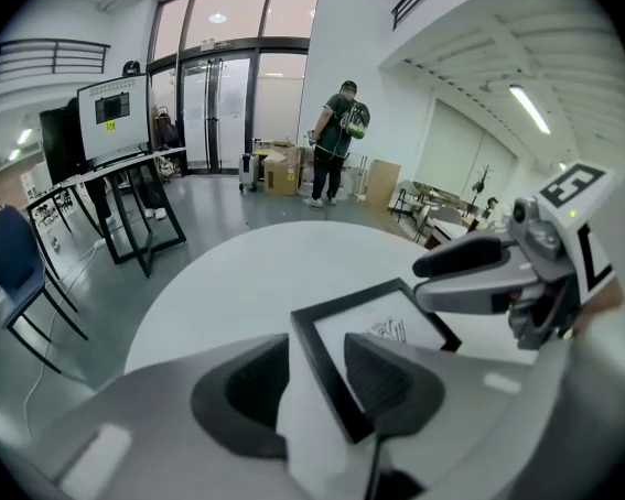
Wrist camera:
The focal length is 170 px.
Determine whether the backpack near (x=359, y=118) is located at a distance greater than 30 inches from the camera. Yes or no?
yes
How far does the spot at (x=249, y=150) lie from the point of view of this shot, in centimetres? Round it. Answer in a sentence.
The spot at (x=249, y=150) has a depth from the camera of 301 centimetres.
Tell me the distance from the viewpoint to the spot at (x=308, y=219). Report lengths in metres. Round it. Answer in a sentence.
Along the camera's viewing axis, the spot at (x=308, y=219) is 1.96 metres out.
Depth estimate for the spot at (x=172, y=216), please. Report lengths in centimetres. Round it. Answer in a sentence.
Measured from the camera, the spot at (x=172, y=216) is 108 centimetres away.
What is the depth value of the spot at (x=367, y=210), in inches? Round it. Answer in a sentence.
In this image, the depth of the spot at (x=367, y=210) is roughly 102 inches.
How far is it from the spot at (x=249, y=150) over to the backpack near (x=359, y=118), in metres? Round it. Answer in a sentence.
The distance from the spot at (x=249, y=150) to the backpack near (x=359, y=118) is 2.38 metres.
